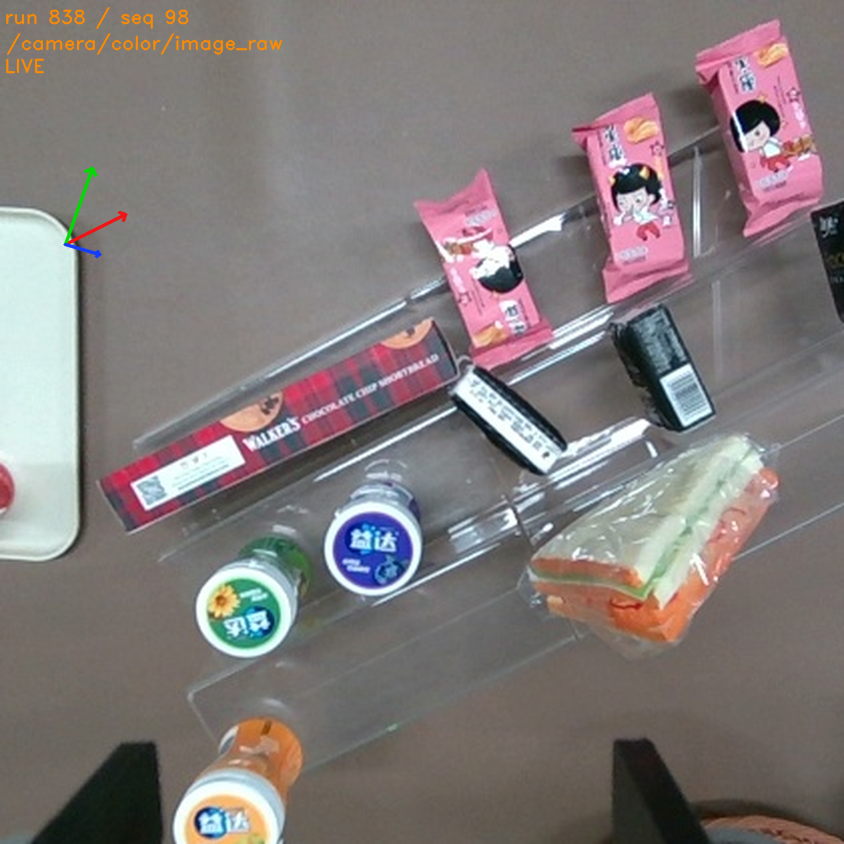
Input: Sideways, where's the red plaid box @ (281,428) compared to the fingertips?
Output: 3.6 inches to the left
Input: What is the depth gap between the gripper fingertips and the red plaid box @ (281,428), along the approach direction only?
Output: 13.3 inches
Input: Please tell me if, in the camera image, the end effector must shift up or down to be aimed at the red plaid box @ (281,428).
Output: Up
